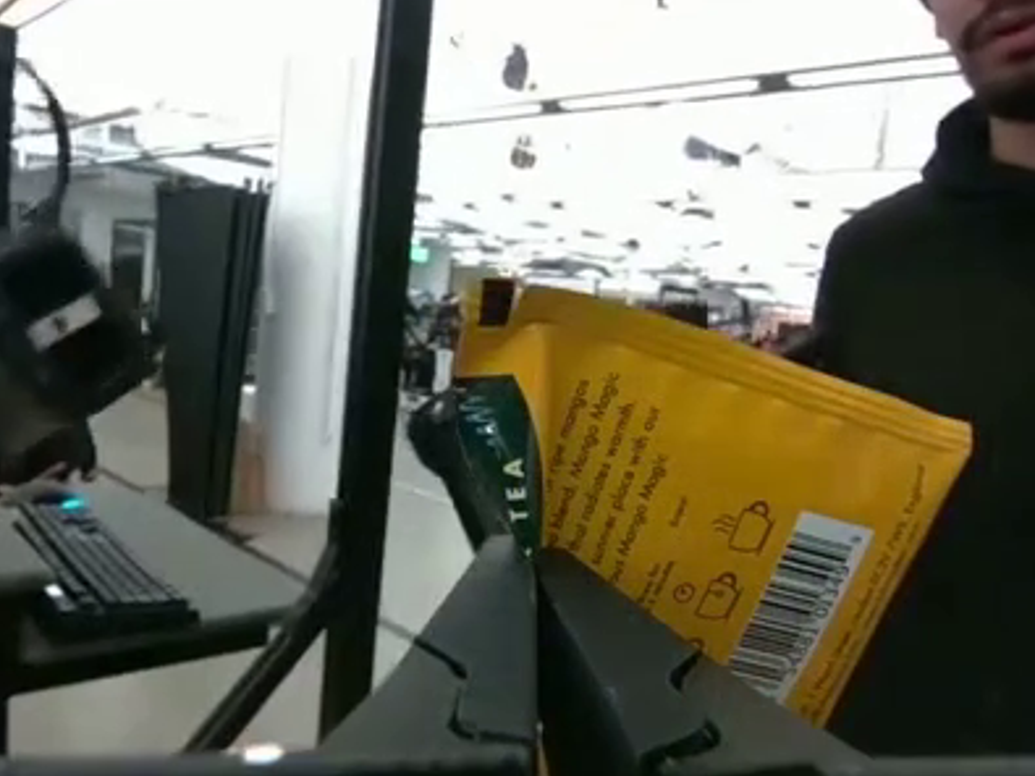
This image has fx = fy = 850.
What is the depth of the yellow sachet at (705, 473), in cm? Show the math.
Physical span ≈ 7.1 cm
Edge pixels: (465, 345), (899, 578)
Span in the image = √((899 − 465)² + (578 − 345)²) = 493 px
Distance = focal length × physical span / span in the image = 850 × 7.1 / 493 = 12.2 cm
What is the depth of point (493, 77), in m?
4.414
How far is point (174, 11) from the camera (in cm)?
413.3
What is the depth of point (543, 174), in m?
4.448
